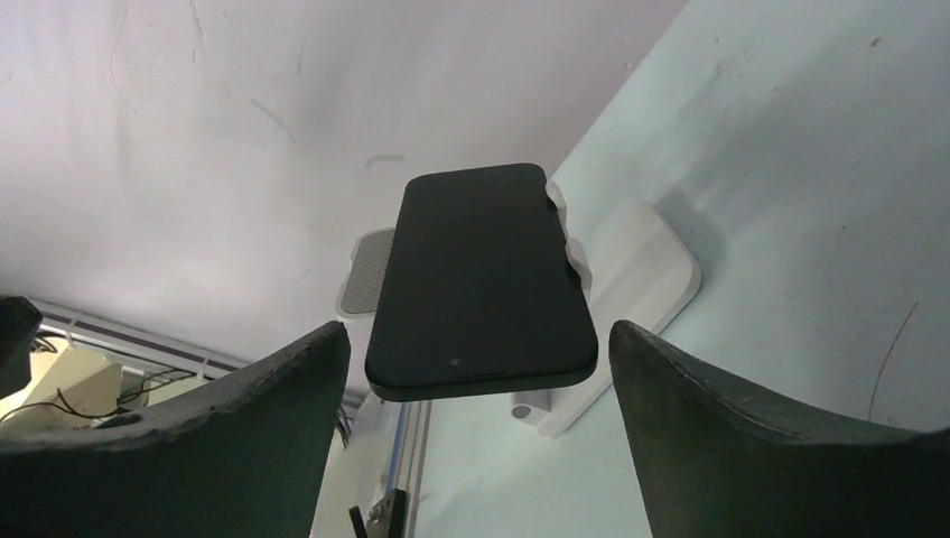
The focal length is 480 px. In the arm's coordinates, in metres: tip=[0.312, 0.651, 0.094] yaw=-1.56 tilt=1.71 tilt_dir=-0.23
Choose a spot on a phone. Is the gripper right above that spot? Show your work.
Phone: at (483, 325)
Going straight down, the gripper lands at: (476, 327)
Offset right in the picture ~ 0.007 m
Offset up in the picture ~ -0.007 m
Picture right, in the arm's axes = (cos(yaw), sin(yaw)) = (cos(-1.56), sin(-1.56)) = (0.011, -1.000)
Picture up, in the arm's axes = (-sin(yaw), cos(yaw)) = (1.000, 0.011)
Move = offset right * picture right + offset up * picture up = 0.007 * (0.011, -1.000) + (-0.007) * (1.000, 0.011) = (-0.007, -0.007) m
Target = tip + move = (0.312, 0.651) + (-0.007, -0.007) = (0.305, 0.644) m
Distance to move = sqrt((-0.007)**2 + (-0.007)**2) = 0.010 m
Lined up (within 0.02 m)? 0.010 < 0.02, so yes
